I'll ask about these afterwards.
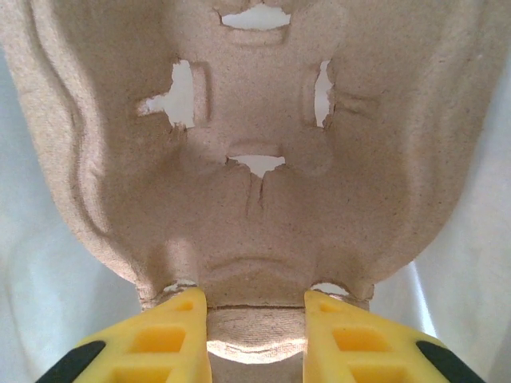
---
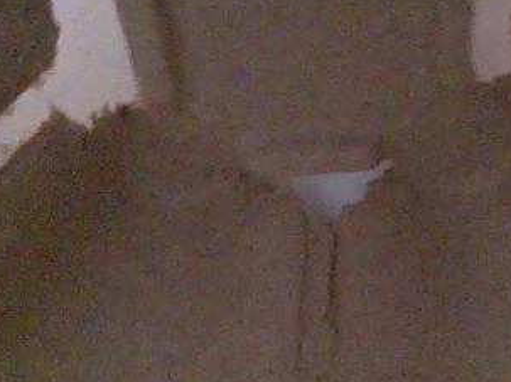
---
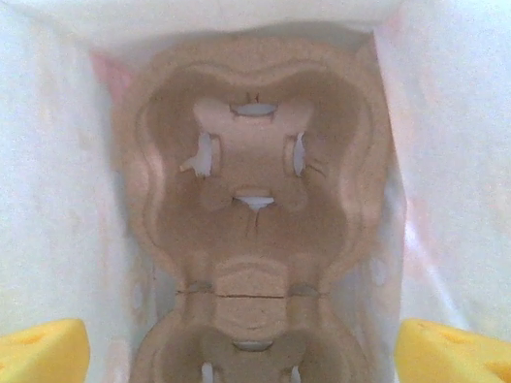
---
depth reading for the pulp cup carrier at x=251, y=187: 19.0 centimetres
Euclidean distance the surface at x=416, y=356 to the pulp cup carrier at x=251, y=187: 11.9 centimetres
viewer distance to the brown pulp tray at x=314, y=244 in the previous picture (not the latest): 9.7 centimetres
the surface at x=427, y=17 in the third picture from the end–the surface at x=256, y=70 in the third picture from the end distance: 4.8 centimetres
